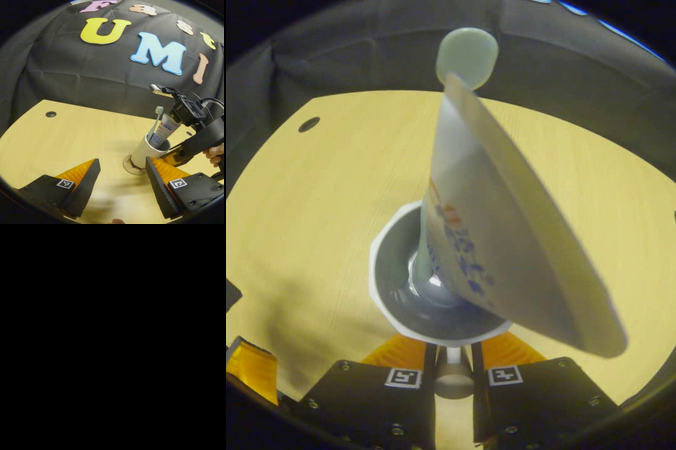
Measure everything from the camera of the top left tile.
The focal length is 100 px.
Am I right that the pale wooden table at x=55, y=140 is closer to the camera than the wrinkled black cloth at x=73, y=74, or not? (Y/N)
Y.

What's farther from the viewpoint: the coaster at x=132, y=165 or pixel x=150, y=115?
Pixel x=150, y=115.

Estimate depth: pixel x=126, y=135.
44.7 centimetres.

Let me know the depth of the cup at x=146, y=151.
23.0 centimetres.

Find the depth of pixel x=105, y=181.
21.1 centimetres.

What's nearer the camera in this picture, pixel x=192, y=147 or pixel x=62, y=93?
Pixel x=192, y=147.

